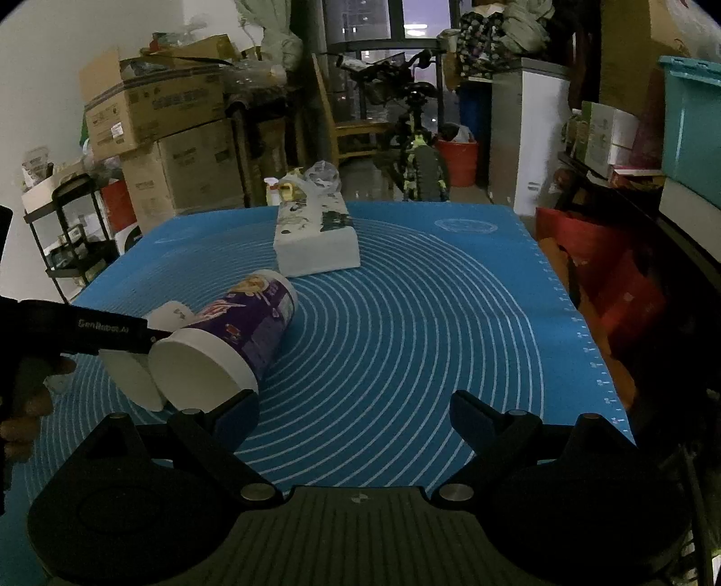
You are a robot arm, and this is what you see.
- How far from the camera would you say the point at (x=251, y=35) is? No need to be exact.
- 56 in
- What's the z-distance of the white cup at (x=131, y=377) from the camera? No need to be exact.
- 8 in
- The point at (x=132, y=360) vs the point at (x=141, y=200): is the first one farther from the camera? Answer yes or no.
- No
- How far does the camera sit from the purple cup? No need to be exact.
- 8 in
